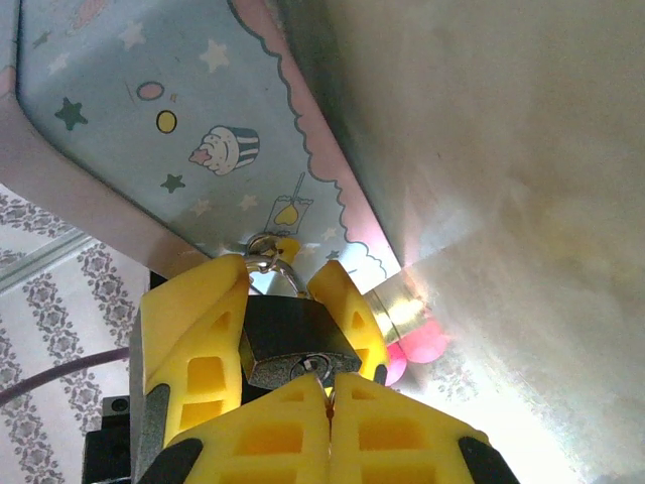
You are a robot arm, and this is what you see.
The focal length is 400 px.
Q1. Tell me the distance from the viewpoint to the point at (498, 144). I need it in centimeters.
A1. About 6.5 centimeters.

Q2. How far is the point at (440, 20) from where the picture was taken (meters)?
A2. About 0.061 meters.

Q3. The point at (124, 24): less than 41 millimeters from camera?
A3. No.

